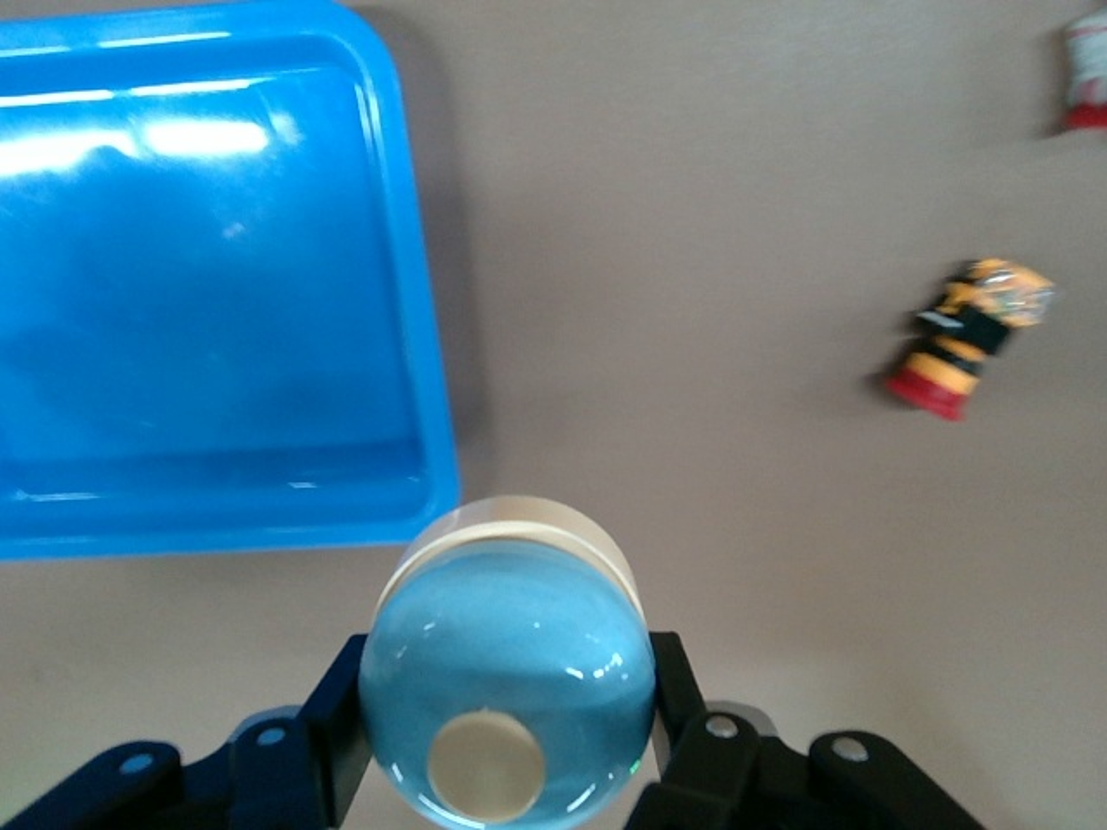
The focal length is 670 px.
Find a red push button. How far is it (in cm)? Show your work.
Position in the image: (962, 338)
Edge pixels: (905, 402), (1020, 265)
Size in pixels = √((1020 − 905)² + (402 − 265)²) = 179 px
Real size ≈ 8.0 cm
Distance from the camera = focal length × real size ÷ size in pixels = 670 × 8.0 ÷ 179 = 29.9 cm
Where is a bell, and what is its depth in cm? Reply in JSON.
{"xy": [511, 675], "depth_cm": 11.5}
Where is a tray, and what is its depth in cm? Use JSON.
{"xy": [210, 313], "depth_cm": 35.1}
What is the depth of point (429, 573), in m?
0.13
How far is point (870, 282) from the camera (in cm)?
33.6
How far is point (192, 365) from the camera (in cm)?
36.3
